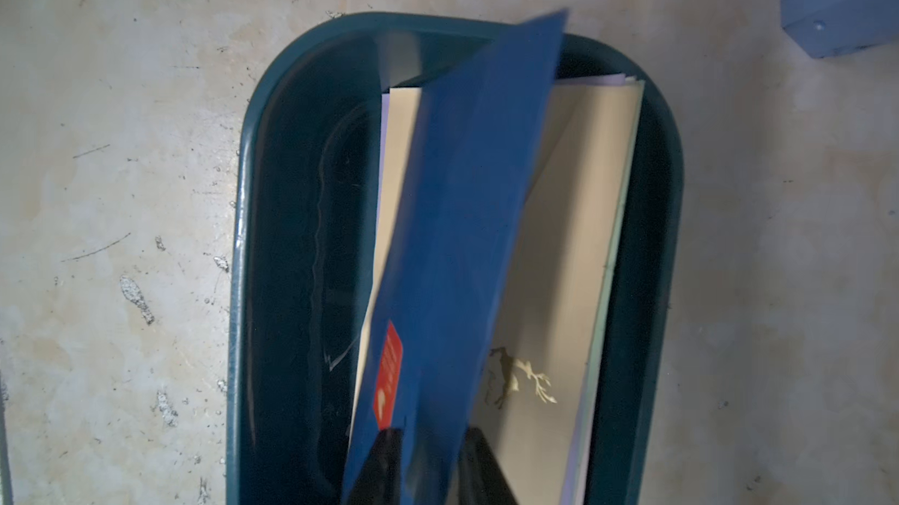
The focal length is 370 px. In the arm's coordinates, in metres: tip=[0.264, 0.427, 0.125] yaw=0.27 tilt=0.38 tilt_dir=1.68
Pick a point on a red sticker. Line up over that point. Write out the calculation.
Red sticker: at (389, 374)
Spot straight below the gripper: (419, 449)
Error right in the picture: about -0.008 m
Error up in the picture: about 0.005 m
Picture right, in the arm's axes = (cos(yaw), sin(yaw)) = (cos(0.27), sin(0.27)) = (0.964, 0.267)
Picture up, in the arm's axes = (-sin(yaw), cos(yaw)) = (-0.267, 0.964)
Move = error right * picture right + error up * picture up = -0.008 * (0.964, 0.267) + 0.005 * (-0.267, 0.964) = (-0.009, 0.003) m
Goal = tip + move = (0.264, 0.427) + (-0.009, 0.003) = (0.255, 0.430) m
Length of the move = sqrt((-0.009)^2 + 0.003^2) = 0.009 m
Lined up before moving (within 0.02 m)? 0.009 < 0.02, so yes
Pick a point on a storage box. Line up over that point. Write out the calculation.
Storage box: at (275, 319)
Spot straight below the gripper: (419, 449)
Error right in the picture: about -0.060 m
Error up in the picture: about 0.012 m
Picture right, in the arm's axes = (cos(yaw), sin(yaw)) = (cos(0.27), sin(0.27)) = (0.964, 0.267)
Picture up, in the arm's axes = (-sin(yaw), cos(yaw)) = (-0.267, 0.964)
Move = error right * picture right + error up * picture up = -0.060 * (0.964, 0.267) + 0.012 * (-0.267, 0.964) = (-0.061, -0.004) m
Goal = tip + move = (0.264, 0.427) + (-0.061, -0.004) = (0.203, 0.423) m
Length of the move = sqrt((-0.061)^2 + (-0.004)^2) = 0.061 m
Lined up before moving (within 0.02 m)? 0.061 >= 0.02, so no
